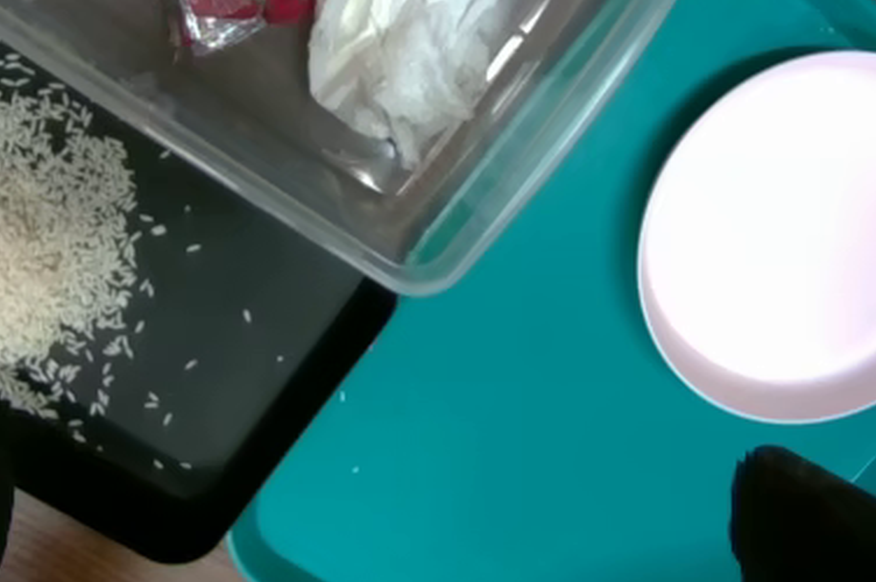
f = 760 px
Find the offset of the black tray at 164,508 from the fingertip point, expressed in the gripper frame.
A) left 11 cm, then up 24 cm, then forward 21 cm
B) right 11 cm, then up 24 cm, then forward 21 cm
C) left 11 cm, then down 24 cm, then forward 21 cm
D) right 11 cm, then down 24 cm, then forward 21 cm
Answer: C)
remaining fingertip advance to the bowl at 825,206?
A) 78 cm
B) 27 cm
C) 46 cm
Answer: B)
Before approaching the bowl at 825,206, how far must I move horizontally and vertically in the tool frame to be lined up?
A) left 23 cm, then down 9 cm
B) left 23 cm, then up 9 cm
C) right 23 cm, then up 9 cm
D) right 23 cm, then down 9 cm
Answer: D)
